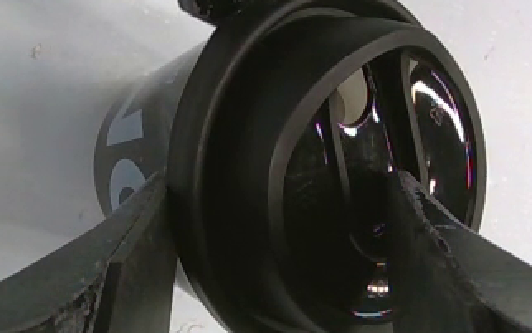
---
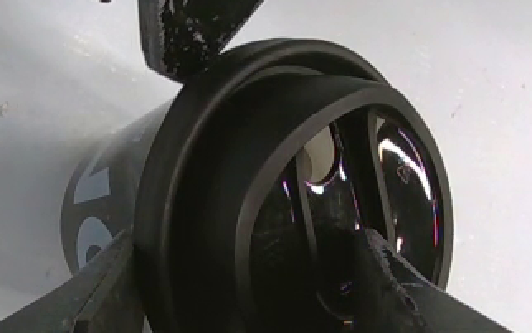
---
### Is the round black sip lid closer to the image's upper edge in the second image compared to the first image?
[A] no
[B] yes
A

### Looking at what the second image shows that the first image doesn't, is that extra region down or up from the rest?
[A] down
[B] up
B

